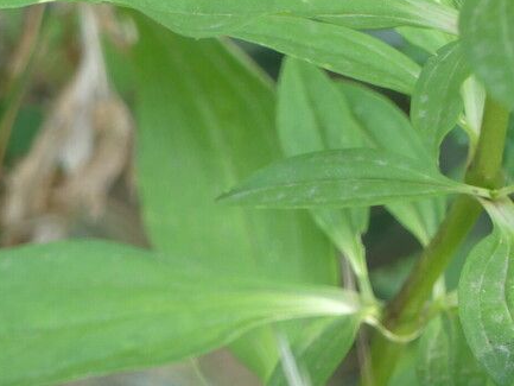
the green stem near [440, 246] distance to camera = 279 millimeters
